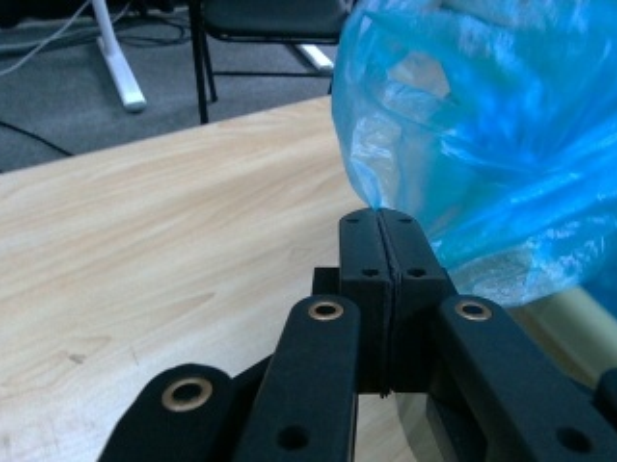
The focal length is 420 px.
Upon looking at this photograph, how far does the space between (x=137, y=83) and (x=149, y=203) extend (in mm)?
1396

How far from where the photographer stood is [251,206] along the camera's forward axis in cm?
36.9

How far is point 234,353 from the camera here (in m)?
0.282

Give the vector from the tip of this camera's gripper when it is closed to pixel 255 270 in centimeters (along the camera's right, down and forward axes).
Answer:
(-5.8, 2.4, 21.4)

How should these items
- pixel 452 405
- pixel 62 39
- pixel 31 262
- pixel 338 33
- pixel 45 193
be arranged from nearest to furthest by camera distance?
1. pixel 452 405
2. pixel 31 262
3. pixel 45 193
4. pixel 338 33
5. pixel 62 39

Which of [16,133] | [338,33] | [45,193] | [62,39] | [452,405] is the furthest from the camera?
[62,39]

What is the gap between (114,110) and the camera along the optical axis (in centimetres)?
144.7

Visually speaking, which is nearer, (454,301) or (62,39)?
(454,301)

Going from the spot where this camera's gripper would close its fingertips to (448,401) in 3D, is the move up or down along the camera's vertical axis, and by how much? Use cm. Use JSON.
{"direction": "down", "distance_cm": 2.3}

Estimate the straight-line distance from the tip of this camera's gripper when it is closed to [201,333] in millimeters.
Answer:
209

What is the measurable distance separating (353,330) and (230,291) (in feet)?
0.835

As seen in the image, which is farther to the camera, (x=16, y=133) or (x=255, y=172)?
(x=16, y=133)

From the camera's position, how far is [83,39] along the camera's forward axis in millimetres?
1699

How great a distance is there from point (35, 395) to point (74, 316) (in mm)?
53

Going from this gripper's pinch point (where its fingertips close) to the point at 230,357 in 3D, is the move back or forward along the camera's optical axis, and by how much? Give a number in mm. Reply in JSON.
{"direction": "forward", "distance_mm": 168}

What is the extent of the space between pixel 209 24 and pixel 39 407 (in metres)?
0.947

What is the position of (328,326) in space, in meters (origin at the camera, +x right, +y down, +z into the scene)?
(0.003, 0.016, 0.069)

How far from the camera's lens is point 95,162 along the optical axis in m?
0.392

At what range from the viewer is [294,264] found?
0.332 metres

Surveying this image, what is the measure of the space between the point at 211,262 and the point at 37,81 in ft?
5.196

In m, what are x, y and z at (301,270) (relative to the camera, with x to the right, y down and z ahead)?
(-0.005, 0.031, 0.328)

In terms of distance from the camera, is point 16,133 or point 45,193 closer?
point 45,193

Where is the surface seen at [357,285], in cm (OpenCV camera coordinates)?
(0.9, 1.0, 7.9)

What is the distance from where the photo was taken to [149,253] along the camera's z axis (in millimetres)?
330

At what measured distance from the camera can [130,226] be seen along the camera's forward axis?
34.5cm

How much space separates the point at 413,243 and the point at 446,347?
0.030 meters

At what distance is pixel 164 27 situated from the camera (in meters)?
1.857
